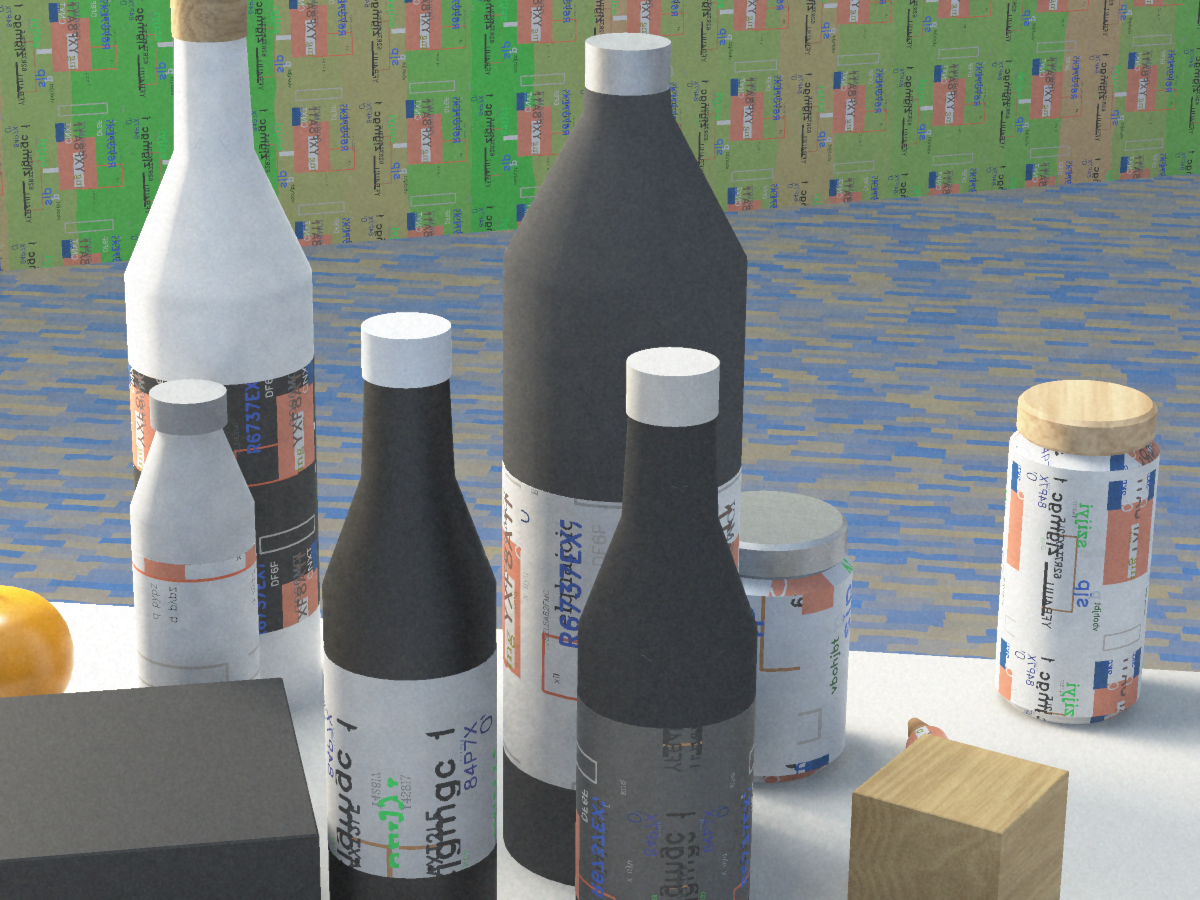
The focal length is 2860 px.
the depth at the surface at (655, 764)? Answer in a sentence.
Its depth is about 36.9 inches.

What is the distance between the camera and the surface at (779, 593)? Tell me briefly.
Estimated at 44.1 inches.

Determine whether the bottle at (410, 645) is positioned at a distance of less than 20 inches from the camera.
Nope.

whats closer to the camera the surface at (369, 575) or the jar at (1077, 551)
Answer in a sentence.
I'd say the surface at (369, 575).

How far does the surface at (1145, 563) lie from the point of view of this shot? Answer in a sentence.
It's about 46.9 inches away.

